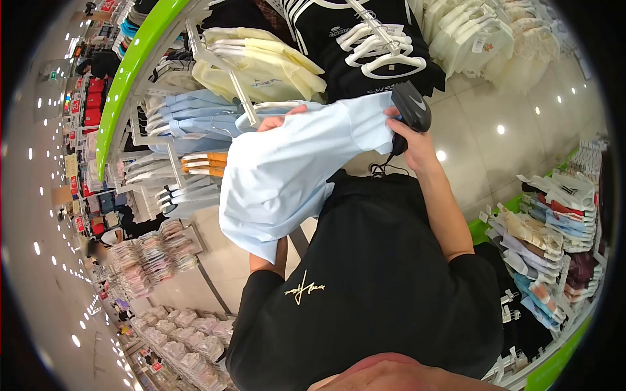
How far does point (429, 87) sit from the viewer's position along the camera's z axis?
577 mm

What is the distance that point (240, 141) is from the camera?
1.162ft

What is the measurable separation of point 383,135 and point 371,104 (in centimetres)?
7.0

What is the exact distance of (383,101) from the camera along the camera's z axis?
347 mm

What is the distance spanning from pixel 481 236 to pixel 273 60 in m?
1.279

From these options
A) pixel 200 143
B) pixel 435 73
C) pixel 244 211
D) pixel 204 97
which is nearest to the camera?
pixel 244 211

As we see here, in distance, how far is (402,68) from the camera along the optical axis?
1.595ft

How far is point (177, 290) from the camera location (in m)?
3.434

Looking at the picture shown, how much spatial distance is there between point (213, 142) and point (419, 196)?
851 millimetres

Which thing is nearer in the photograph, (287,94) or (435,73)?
(435,73)

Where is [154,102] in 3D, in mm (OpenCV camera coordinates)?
(-764, -461, 690)

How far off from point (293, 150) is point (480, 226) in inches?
52.09

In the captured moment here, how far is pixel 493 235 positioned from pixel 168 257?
2.819m

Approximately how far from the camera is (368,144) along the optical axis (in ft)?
1.310

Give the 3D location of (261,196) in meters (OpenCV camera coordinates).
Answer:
(-0.094, 0.002, 0.387)

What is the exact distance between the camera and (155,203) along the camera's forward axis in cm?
90.6

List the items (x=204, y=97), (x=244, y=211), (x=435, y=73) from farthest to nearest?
(x=204, y=97), (x=435, y=73), (x=244, y=211)

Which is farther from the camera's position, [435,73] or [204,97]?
[204,97]

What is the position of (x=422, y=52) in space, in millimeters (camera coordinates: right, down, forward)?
(383, -488, 469)

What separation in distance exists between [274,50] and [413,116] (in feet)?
1.332

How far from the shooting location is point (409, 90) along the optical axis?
0.295 meters

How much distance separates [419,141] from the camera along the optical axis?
0.324 meters

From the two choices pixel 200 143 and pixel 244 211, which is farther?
pixel 200 143
